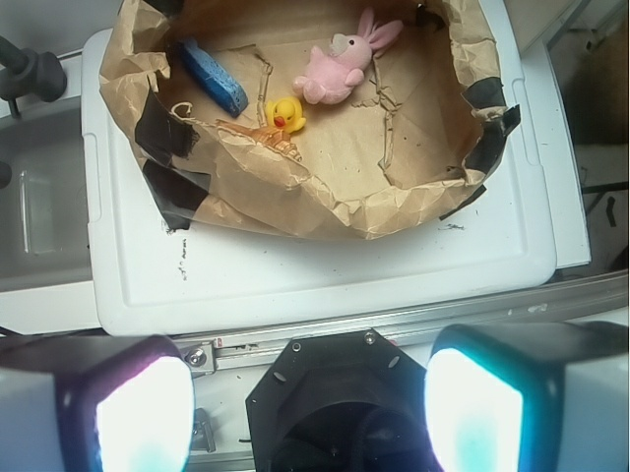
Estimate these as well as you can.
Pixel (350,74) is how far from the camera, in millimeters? The depth is 263 millimeters.
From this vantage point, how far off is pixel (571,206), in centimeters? Approximately 28.1 centimeters.
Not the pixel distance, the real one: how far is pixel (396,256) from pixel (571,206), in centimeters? Roughly 17.5 centimeters.
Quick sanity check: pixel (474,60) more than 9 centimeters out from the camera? Yes
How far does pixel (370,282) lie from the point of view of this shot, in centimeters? Looks like 27.3 centimeters.
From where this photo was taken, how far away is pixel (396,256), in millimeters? Estimated at 274 millimeters.
